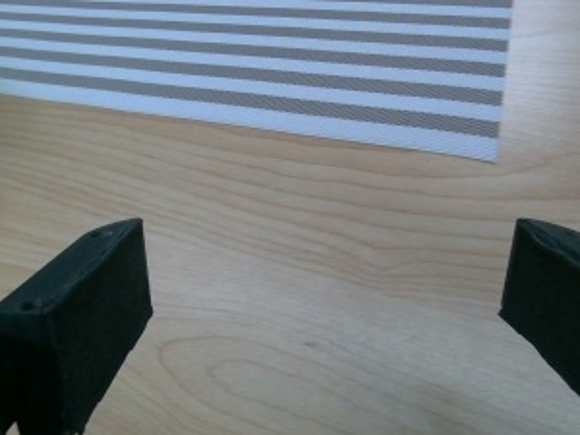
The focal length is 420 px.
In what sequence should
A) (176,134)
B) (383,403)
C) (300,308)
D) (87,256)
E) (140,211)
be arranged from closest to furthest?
(87,256) → (383,403) → (300,308) → (140,211) → (176,134)

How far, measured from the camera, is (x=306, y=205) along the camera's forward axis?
0.601ft

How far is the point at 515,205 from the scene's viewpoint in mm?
168

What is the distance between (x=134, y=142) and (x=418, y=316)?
16.7 cm

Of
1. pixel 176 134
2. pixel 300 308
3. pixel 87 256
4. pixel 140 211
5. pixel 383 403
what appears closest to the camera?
pixel 87 256

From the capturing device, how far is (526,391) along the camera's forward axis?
129 millimetres

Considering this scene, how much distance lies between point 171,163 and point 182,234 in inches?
1.82

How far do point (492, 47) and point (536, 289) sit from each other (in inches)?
7.48

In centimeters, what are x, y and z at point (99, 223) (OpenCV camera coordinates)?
(-8.8, 0.3, 19.4)

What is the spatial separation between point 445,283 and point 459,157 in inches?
2.51

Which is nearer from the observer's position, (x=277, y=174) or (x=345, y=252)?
(x=345, y=252)

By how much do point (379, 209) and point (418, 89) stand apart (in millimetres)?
80

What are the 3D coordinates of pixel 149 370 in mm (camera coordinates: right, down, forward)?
(-50, 54, 150)

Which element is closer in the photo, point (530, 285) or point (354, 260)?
point (530, 285)

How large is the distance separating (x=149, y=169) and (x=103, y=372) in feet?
0.498

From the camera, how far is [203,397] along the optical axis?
142 mm

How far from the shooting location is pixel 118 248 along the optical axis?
0.260 ft

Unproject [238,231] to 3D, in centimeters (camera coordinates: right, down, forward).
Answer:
(-2.2, 0.6, 18.1)

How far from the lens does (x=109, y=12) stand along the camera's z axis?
0.318 metres

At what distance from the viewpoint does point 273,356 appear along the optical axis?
14.7 centimetres

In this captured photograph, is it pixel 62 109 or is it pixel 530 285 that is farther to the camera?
pixel 62 109

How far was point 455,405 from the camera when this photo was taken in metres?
0.130

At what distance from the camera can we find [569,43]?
0.221 m
